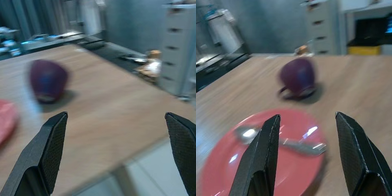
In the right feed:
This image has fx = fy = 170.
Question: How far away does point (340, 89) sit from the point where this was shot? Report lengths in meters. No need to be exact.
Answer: ~0.43 m

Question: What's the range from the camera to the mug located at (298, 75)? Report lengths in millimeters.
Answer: ~393 mm

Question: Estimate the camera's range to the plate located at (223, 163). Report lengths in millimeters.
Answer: ~300 mm

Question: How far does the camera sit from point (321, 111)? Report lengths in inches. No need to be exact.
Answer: ~15 in

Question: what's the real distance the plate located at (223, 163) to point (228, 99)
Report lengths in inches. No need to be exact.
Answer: ~12 in

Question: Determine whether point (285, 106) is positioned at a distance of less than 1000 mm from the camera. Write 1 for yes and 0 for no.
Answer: 1

